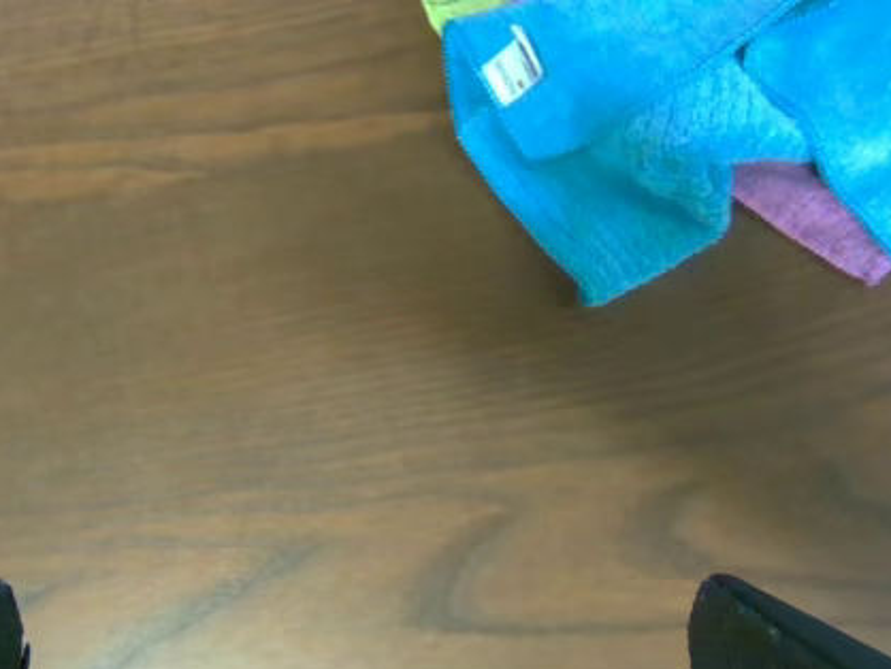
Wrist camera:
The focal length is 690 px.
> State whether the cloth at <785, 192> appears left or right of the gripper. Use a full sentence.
To line up with the cloth at <785, 192>, the gripper must shift right.
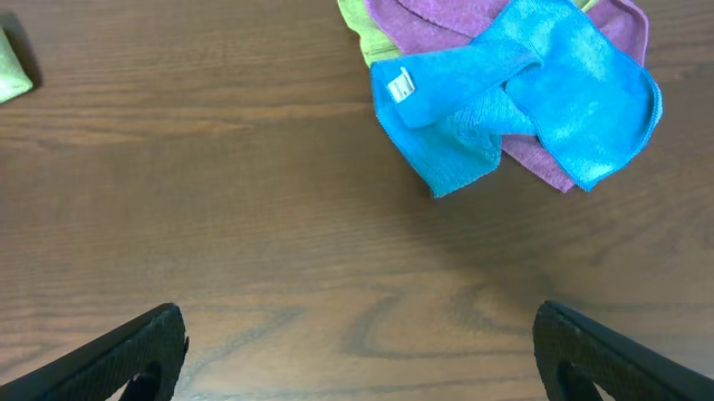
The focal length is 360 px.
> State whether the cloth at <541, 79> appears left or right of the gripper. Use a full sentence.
To line up with the cloth at <541, 79>, the gripper must shift right.
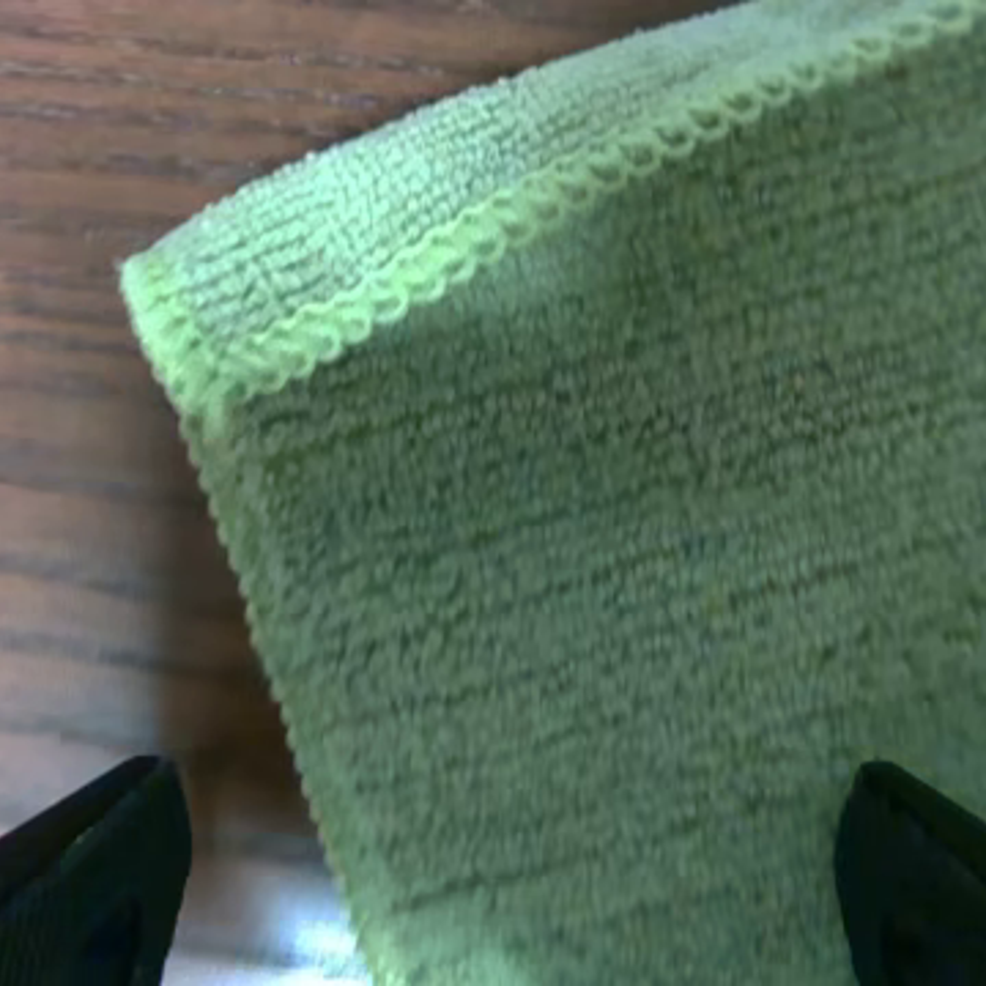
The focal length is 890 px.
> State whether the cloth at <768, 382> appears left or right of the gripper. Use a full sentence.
To line up with the cloth at <768, 382>, the gripper must shift right.
